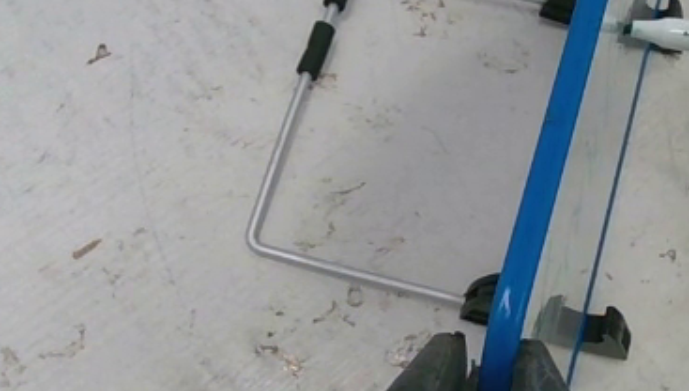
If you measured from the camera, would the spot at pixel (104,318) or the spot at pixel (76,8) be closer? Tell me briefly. Looks like the spot at pixel (104,318).
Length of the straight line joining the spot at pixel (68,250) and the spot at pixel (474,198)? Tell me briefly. approx 6.8 inches
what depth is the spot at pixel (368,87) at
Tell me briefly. It's roughly 15.5 inches from the lens.
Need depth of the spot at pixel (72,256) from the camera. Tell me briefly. Roughly 14.4 inches from the viewpoint.
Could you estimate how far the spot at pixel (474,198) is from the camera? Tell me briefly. Somewhere near 14.6 inches.
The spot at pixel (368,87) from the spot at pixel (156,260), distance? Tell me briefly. 4.8 inches
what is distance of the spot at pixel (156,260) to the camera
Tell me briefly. The camera is 14.3 inches from the spot at pixel (156,260).
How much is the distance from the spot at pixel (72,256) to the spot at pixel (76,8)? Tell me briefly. 4.7 inches or so.
